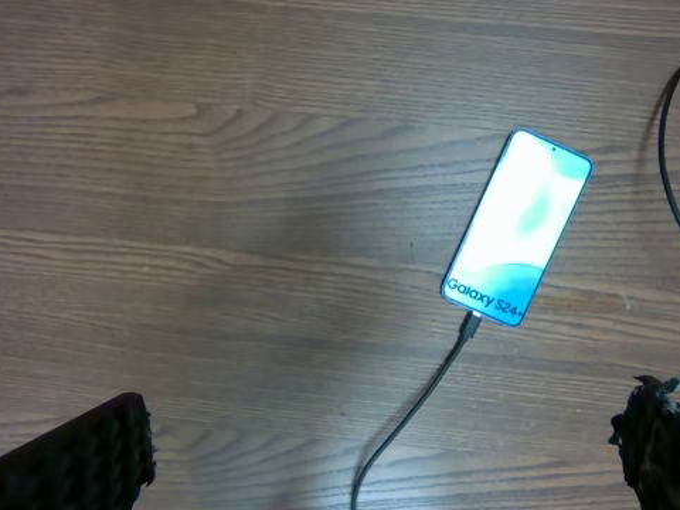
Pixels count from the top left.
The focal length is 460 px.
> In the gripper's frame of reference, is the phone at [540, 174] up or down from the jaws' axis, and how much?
It's 37 mm down in the gripper's frame.
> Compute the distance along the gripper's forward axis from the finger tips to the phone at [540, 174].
Still 309 mm.
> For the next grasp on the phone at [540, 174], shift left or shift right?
Hmm, right.
